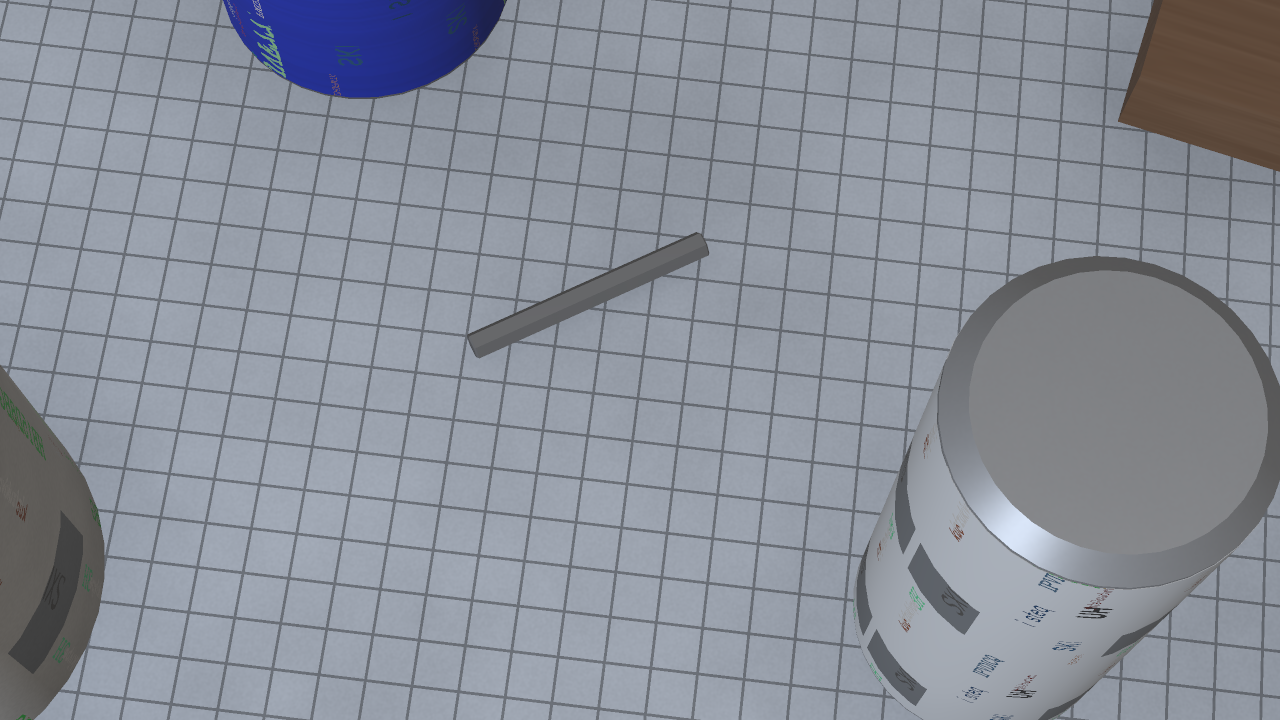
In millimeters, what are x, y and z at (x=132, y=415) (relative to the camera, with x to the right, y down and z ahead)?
(-108, 12, 470)

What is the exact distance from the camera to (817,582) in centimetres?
46.0

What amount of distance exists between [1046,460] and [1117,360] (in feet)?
0.07

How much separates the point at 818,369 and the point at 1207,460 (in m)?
0.15

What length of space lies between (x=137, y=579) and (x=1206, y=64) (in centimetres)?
25.2

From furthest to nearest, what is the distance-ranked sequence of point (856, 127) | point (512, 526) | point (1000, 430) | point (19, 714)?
point (856, 127) > point (512, 526) > point (19, 714) > point (1000, 430)

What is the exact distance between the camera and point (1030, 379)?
333 millimetres

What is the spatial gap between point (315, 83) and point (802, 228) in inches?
4.41

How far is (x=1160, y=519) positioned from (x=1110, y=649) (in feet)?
0.17

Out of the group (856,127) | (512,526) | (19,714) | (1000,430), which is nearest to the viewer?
(1000,430)

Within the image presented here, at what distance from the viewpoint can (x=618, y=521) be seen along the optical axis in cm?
46.4

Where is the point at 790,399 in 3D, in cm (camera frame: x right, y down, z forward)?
(3.2, 0.8, 47.3)

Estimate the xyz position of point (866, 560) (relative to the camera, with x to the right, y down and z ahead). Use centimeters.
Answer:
(4.4, 3.9, 43.1)

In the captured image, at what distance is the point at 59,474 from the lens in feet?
1.38

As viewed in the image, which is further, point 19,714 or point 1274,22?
point 1274,22

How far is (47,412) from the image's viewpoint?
1.543 ft

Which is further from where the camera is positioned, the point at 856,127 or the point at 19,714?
the point at 856,127

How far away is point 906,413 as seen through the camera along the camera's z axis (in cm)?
47.3

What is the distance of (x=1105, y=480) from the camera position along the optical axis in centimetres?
32.8

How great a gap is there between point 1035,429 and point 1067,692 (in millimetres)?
95

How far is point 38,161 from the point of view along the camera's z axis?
490 millimetres

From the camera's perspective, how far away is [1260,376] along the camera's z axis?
1.096ft

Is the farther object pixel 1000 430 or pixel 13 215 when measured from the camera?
pixel 13 215
